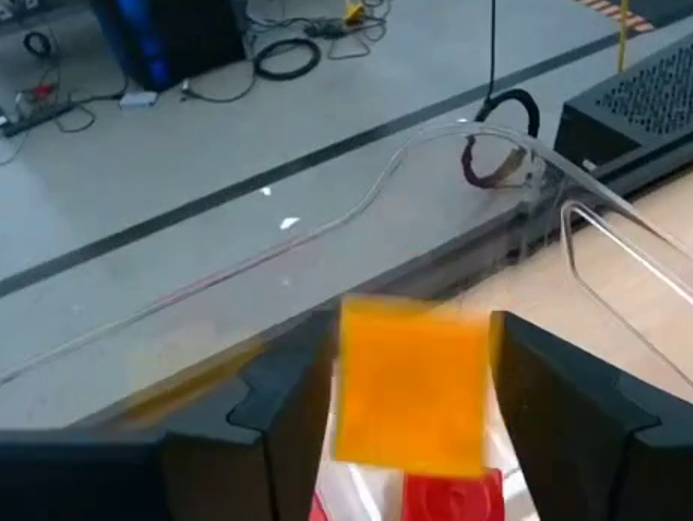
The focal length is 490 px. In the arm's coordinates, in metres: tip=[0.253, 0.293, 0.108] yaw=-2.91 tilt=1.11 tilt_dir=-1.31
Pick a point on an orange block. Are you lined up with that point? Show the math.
Orange block: pixel (414, 350)
Where the gripper would land if lowered straight down: (408, 339)
Error right in the image ≈ 0.001 m
Error up in the image ≈ -0.008 m
Image right, in the arm's axes = (cos(yaw), sin(yaw)) = (cos(-2.91), sin(-2.91)) = (-0.973, -0.230)
Image up, in the arm's axes = (-sin(yaw), cos(yaw)) = (0.230, -0.973)
Move = error right × image right + error up × image up = 0.001 × (-0.973, -0.230) + (-0.008) × (0.230, -0.973) = (-0.003, 0.008) m
Goal = tip + move = (0.253, 0.293) + (-0.003, 0.008) = (0.250, 0.301) m
Length of the move = √((-0.003)² + 0.008²) = 0.009 m
Lined up (within 0.02 m)? 0.009 < 0.02, so yes
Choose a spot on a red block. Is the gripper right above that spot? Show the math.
Red block: pixel (441, 499)
Where the gripper would land if lowered straight down: (408, 339)
Error right in the image ≈ 0.008 m
Error up in the image ≈ -0.017 m
Image right, in the arm's axes = (cos(yaw), sin(yaw)) = (cos(-2.91), sin(-2.91)) = (-0.973, -0.230)
Image up, in the arm's axes = (-sin(yaw), cos(yaw)) = (0.230, -0.973)
Move = error right × image right + error up × image up = 0.008 × (-0.973, -0.230) + (-0.017) × (0.230, -0.973) = (-0.012, 0.015) m
Goal = tip + move = (0.253, 0.293) + (-0.012, 0.015) = (0.241, 0.308) m
Length of the move = √((-0.012)² + 0.015²) = 0.019 m
Lined up (within 0.02 m)? 0.019 < 0.02, so yes
